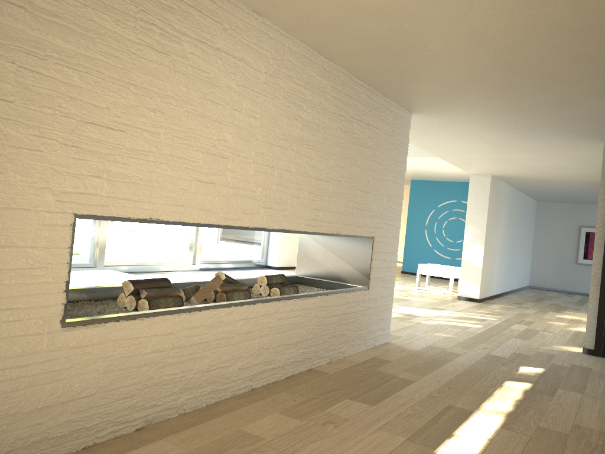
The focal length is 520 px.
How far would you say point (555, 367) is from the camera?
163 inches

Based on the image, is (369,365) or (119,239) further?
(119,239)

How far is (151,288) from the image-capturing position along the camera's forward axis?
264 centimetres

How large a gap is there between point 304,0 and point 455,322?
4.40 m

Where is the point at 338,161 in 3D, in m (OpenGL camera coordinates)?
(0.24, 0.39, -3.45)

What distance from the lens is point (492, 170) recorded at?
24.6 ft

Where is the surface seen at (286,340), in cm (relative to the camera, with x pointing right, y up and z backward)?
(-10, -71, -309)

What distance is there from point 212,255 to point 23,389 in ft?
23.3

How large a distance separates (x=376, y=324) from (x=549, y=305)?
18.4ft

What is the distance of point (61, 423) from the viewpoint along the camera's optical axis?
1886 mm

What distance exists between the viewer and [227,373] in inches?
105

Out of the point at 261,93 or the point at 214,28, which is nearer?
the point at 214,28

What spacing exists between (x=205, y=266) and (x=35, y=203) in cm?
698

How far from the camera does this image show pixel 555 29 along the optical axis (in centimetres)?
246

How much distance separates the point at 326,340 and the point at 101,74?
2270 millimetres

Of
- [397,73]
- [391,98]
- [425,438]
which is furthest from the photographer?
[391,98]

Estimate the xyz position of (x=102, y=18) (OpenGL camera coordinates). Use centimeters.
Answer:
(-72, 73, -189)

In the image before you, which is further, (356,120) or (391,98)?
(391,98)

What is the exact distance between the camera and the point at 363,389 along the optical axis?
3054 mm

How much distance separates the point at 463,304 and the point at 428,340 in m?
3.17

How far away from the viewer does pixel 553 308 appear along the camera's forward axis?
8144mm

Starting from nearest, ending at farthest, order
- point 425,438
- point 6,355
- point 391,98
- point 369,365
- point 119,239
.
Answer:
point 6,355, point 425,438, point 369,365, point 391,98, point 119,239

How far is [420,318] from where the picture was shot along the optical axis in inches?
232
